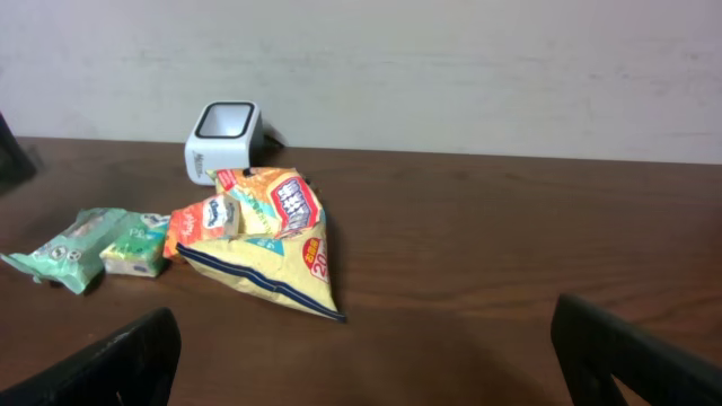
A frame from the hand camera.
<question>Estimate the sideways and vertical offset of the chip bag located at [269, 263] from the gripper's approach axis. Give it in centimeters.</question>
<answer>6.8 cm left, 8.7 cm down.</answer>
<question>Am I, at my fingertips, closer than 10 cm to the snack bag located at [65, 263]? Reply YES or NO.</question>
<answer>NO.</answer>
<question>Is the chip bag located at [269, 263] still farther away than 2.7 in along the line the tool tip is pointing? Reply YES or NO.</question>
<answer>YES.</answer>
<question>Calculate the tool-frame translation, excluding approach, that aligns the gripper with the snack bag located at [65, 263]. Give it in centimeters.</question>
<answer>26.4 cm left, 11.5 cm down.</answer>
